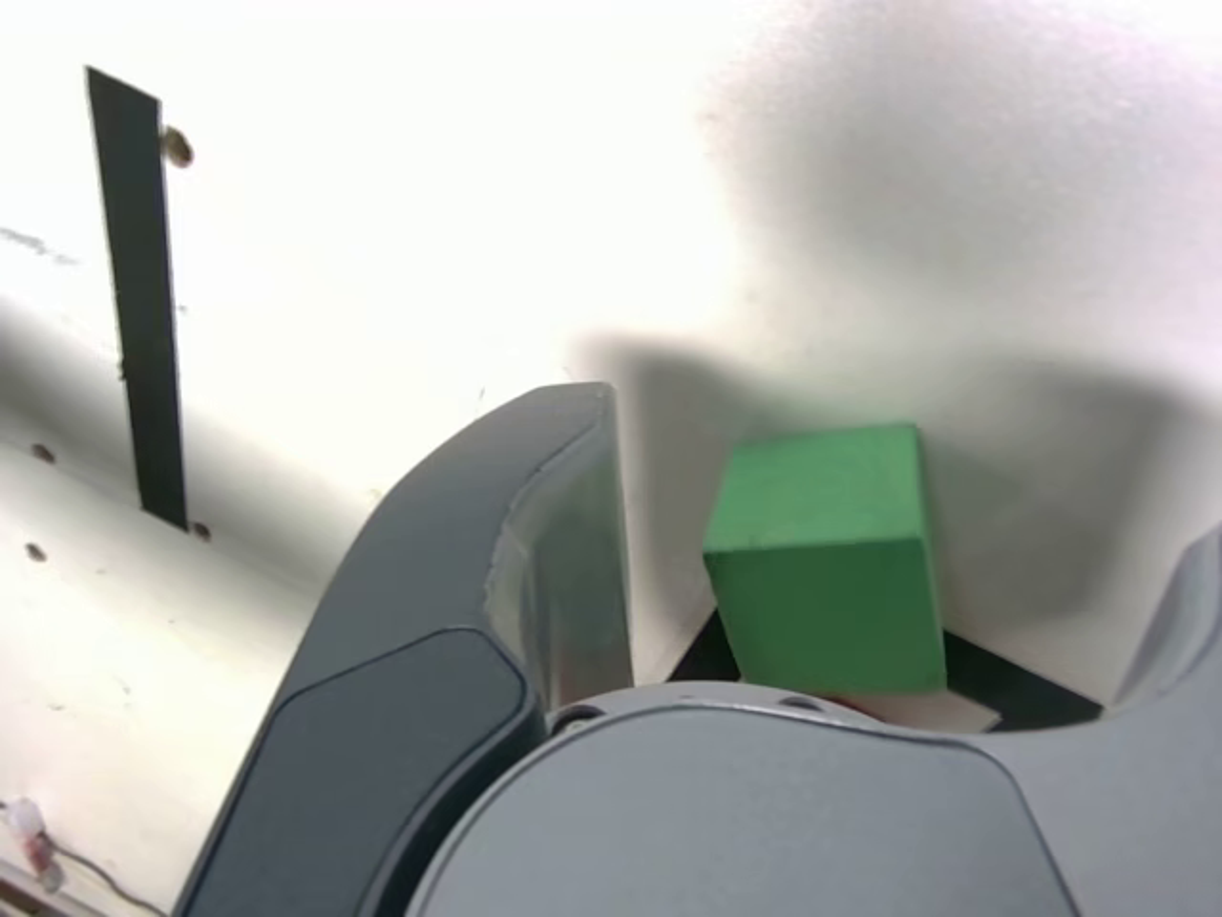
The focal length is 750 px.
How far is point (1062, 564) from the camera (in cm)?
16.6
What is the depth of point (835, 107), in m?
0.131
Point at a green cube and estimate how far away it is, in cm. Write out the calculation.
Pixel: (816, 539)
Opposite edges: (713, 580), (931, 555)
Span in the image = √((931 - 713)² + (580 - 555)²) = 219 px
Physical span ≈ 3.9 cm
Distance = focal length × physical span / span in the image = 750 × 3.9 / 219 = 13.4 cm
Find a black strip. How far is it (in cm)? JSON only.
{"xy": [125, 113], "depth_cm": 17.5}
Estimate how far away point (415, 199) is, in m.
0.165
